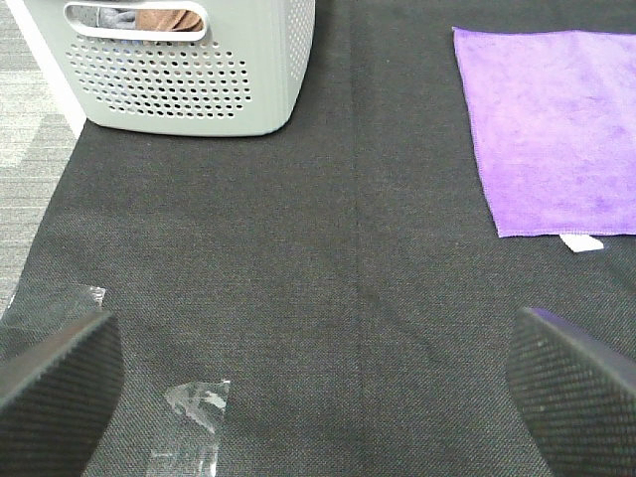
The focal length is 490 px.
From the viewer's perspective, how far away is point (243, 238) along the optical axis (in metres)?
0.39

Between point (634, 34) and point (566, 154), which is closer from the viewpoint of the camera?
point (566, 154)

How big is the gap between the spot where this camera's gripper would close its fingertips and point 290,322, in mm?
227

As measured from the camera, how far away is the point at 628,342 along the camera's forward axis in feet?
1.08

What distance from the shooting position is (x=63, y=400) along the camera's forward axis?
9.5 cm

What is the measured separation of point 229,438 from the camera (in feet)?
0.97

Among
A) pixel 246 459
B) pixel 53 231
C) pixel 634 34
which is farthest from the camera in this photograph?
pixel 634 34

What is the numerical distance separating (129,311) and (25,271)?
0.09 metres

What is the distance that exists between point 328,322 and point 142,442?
13.6 cm

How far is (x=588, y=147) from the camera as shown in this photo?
1.451 ft

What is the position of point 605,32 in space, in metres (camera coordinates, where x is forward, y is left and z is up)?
(0.557, -0.326, 0.208)

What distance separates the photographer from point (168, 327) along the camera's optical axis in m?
0.34

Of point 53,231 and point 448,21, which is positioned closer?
point 53,231

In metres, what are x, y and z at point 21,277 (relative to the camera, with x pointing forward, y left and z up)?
(0.369, 0.219, -0.045)

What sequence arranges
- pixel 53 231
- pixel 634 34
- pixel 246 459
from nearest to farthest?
1. pixel 246 459
2. pixel 53 231
3. pixel 634 34

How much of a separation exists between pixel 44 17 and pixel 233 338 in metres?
0.28

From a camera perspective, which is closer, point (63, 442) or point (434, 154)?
point (63, 442)

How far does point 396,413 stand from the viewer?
0.30 meters

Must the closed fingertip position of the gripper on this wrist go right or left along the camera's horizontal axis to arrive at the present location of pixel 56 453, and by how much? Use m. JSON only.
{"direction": "left", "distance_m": 0.049}

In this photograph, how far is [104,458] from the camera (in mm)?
290

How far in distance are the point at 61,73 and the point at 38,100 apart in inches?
48.06

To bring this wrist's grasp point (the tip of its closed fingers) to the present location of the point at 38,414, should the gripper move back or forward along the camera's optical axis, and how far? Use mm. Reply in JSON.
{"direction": "back", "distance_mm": 34}

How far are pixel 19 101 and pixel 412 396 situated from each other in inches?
62.21

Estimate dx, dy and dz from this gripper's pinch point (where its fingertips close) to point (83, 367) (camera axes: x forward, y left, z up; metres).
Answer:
(-0.019, 0.048, 0.001)

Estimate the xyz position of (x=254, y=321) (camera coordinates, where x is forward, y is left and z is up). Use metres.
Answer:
(0.344, 0.043, -0.073)

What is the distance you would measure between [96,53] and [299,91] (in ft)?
0.63

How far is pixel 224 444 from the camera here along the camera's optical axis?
294 mm
